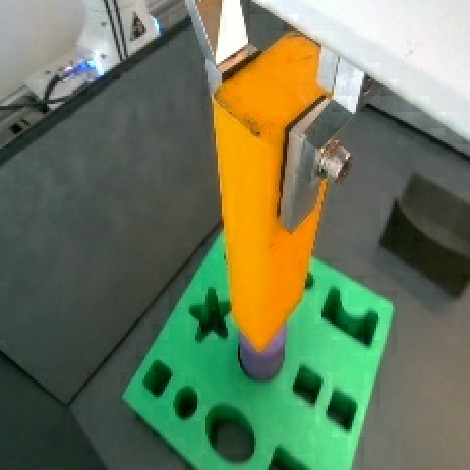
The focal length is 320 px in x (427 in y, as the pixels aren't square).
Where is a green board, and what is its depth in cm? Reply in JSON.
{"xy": [306, 424], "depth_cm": 32.5}
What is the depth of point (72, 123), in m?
0.392
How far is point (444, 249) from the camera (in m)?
0.413
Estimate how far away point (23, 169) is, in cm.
36.1
